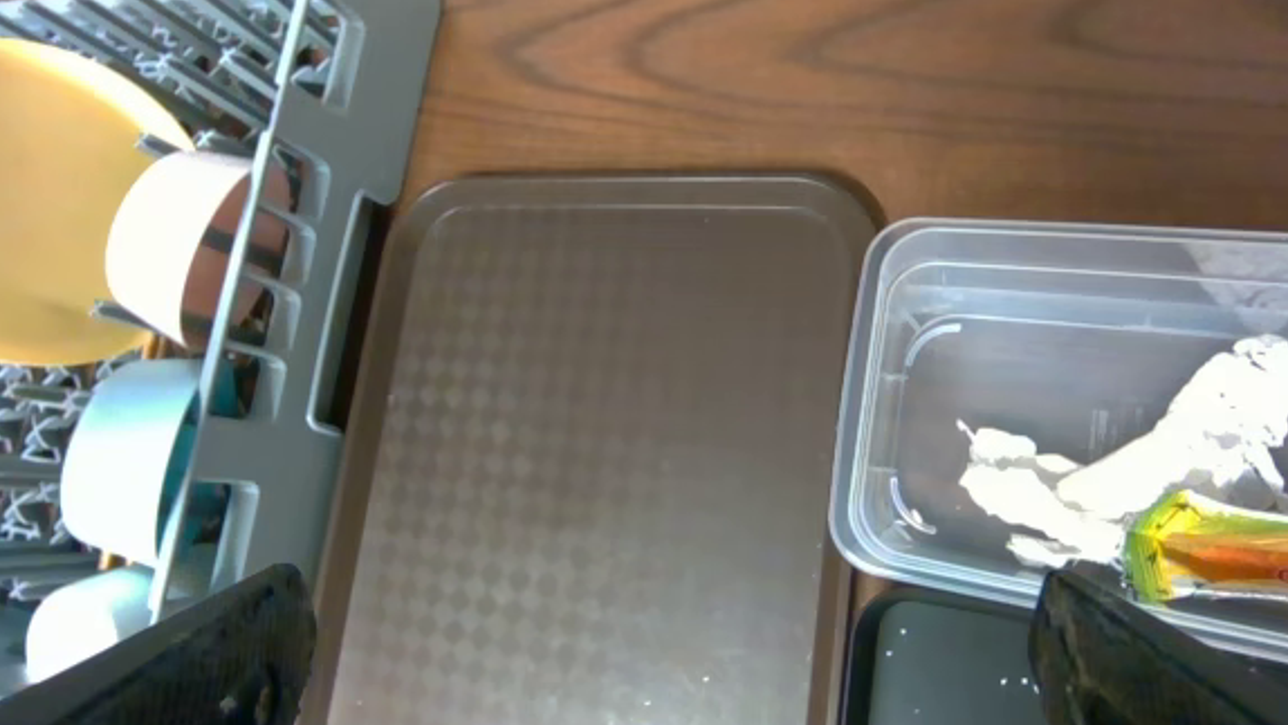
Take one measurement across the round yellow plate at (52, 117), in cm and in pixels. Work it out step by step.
Physical size ≈ 17.7 cm
Edges: (71, 54), (71, 362)
Size in pixels = 362 - 54 = 308 px
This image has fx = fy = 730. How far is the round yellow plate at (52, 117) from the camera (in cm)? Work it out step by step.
Distance from the camera = focal length × physical size / size in pixels = 730 × 17.7 / 308 = 42.0 cm
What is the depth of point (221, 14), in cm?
45.5
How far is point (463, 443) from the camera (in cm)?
42.6
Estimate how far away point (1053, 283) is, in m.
0.325
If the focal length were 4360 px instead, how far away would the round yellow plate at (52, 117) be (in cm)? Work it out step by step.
Distance from the camera = focal length × physical size / size in pixels = 4360 × 17.7 / 308 = 250.6 cm
